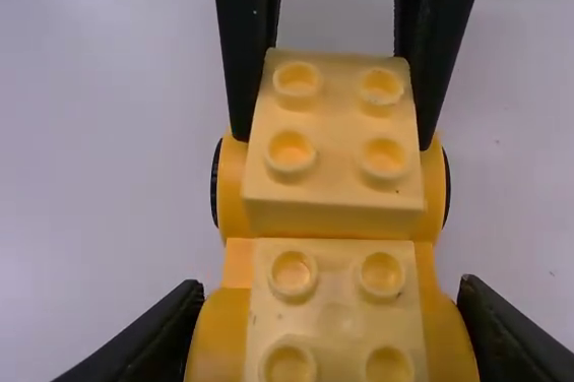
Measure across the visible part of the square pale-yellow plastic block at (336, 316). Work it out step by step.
True size ≈ 3.1 cm
Endpoints: (249, 316), (421, 316)
Size in pixels = 421 - 249 = 172 px
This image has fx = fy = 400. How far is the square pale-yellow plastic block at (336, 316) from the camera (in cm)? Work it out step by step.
Distance = focal length × true size / size in pixels = 400 × 3.1 / 172 = 7.2 cm
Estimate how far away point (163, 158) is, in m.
0.135
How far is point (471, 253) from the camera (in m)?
0.119
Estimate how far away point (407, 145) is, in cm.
7.5
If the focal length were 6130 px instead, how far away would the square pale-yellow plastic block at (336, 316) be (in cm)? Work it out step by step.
Distance = focal length × true size / size in pixels = 6130 × 3.1 / 172 = 110.5 cm
